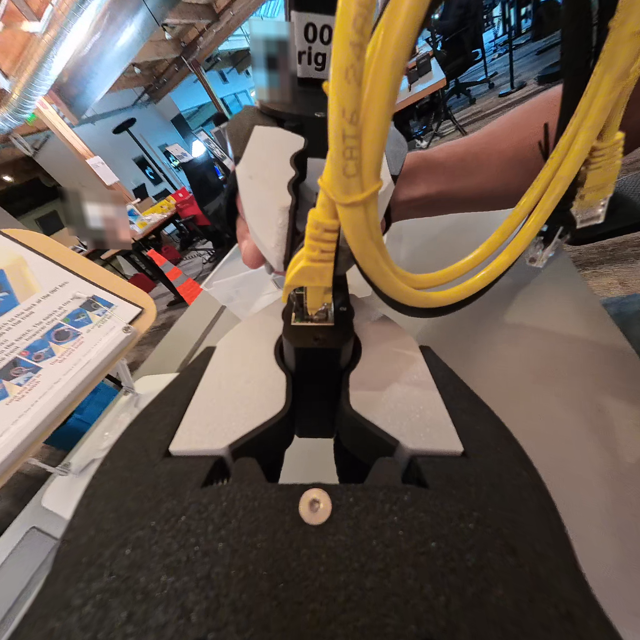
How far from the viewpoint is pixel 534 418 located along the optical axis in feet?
0.661

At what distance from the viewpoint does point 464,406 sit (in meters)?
0.072

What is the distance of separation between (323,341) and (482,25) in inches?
179.38

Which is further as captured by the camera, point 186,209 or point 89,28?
point 89,28

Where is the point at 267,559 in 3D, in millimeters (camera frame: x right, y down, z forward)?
(-8, 38, 43)

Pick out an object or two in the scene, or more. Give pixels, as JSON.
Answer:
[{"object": "silver duct", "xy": [69, 69]}]

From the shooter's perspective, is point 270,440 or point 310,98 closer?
point 270,440

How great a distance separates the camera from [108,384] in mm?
1942

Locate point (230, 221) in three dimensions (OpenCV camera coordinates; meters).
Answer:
(-0.055, -0.061, 0.165)

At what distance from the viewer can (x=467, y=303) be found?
132 mm

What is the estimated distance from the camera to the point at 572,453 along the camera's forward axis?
17.8cm

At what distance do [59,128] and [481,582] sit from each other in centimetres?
671.0

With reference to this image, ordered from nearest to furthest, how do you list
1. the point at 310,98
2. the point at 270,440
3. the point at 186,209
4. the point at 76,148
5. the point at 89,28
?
the point at 270,440
the point at 310,98
the point at 186,209
the point at 89,28
the point at 76,148

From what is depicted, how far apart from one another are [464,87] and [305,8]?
4.515m

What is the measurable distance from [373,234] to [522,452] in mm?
63

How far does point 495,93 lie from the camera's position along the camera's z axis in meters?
3.038

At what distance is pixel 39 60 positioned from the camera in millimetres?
3289

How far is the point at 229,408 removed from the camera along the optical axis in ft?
0.235
